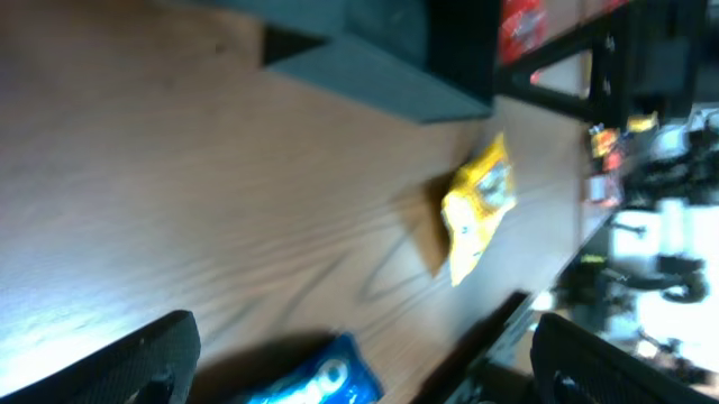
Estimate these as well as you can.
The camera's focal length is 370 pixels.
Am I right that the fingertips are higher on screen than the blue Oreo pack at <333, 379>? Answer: yes
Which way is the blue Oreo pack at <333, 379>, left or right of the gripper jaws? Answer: left
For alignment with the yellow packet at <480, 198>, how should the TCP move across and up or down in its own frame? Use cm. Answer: right 13.5, then down 10.7
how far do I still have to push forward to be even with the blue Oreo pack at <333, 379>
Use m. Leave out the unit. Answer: 0.103
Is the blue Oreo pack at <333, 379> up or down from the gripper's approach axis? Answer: down
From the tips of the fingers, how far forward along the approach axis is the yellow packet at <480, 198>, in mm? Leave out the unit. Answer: 307
